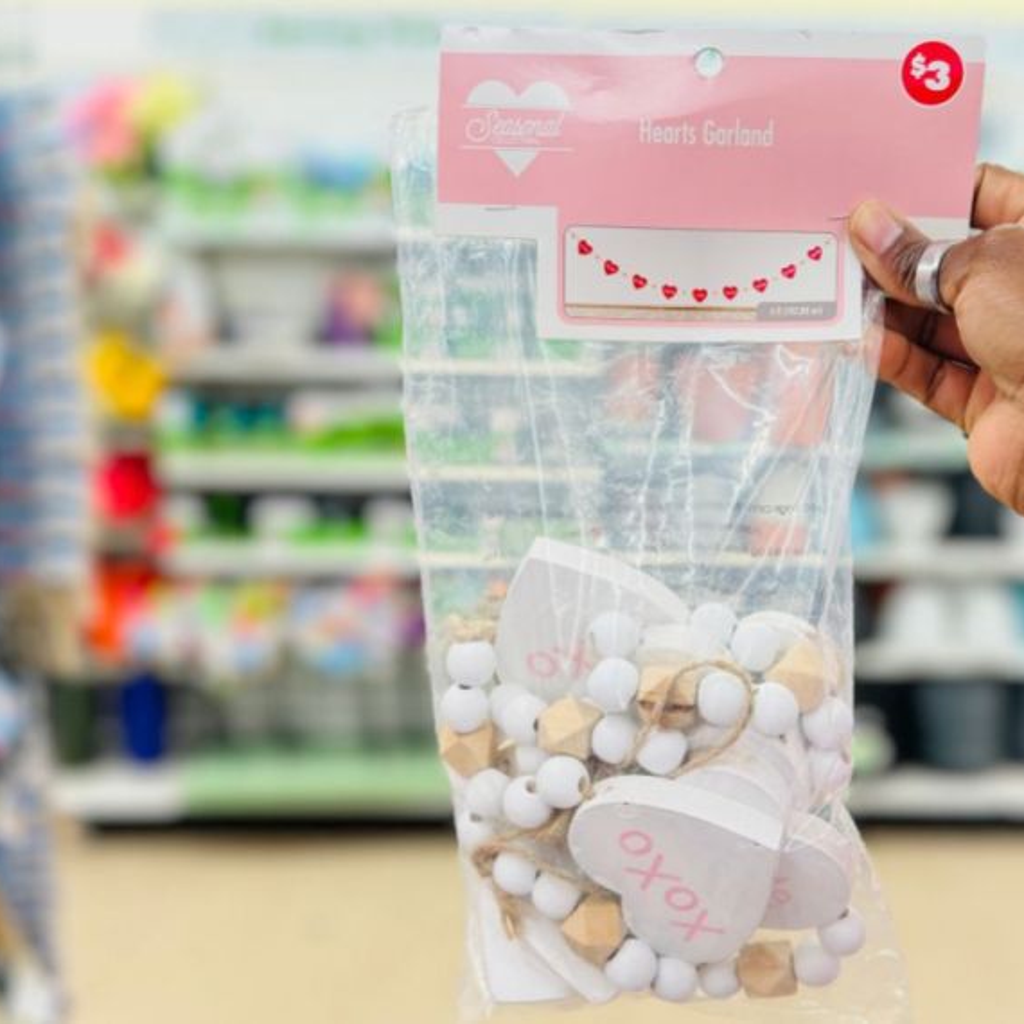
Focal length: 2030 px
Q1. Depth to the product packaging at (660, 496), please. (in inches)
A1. 24.0in

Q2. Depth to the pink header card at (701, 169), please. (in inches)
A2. 22.9in

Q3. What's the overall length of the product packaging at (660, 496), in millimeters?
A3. 280mm

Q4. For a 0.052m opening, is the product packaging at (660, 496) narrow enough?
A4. no

